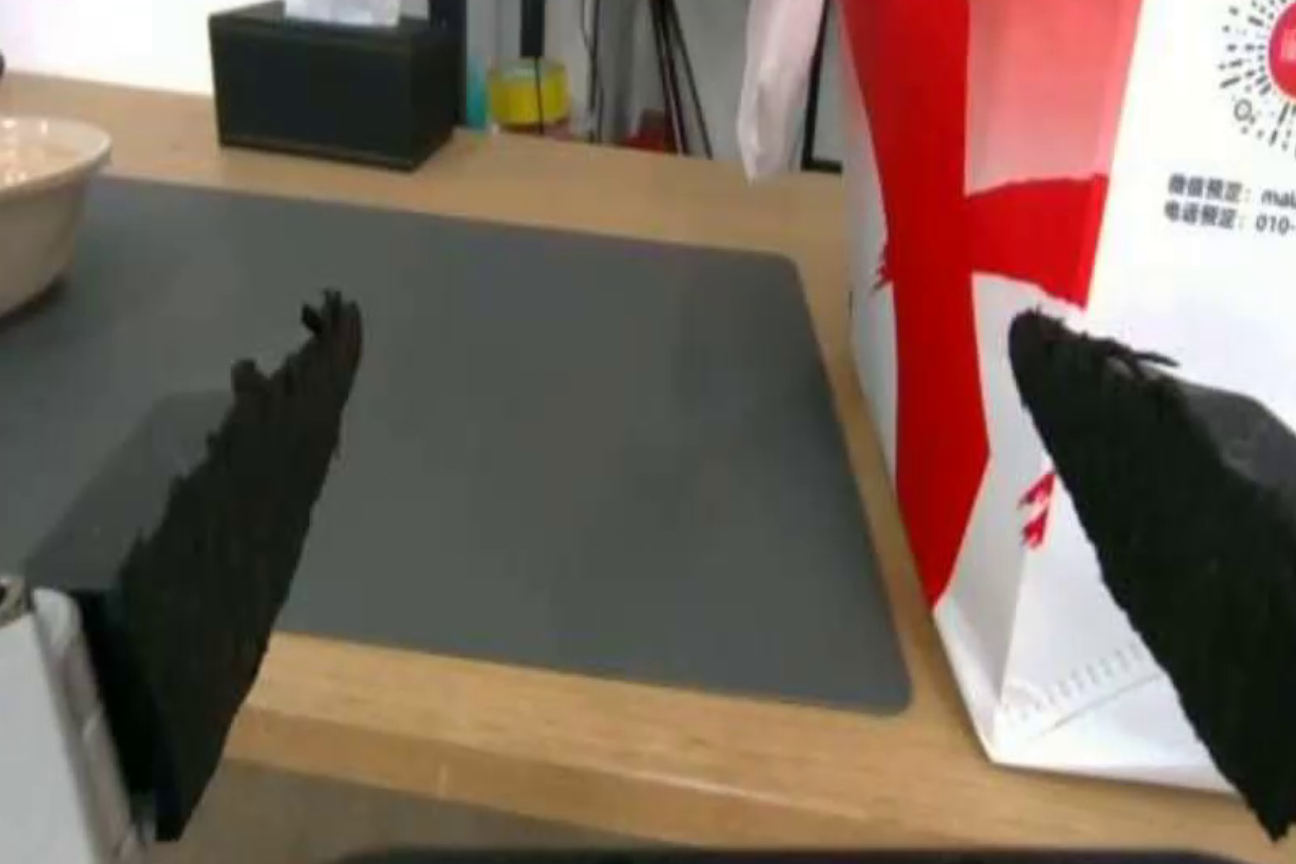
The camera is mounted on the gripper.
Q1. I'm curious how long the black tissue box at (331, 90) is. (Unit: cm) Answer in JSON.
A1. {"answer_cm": 23.2}

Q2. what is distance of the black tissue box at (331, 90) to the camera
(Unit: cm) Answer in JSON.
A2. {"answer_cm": 74.3}

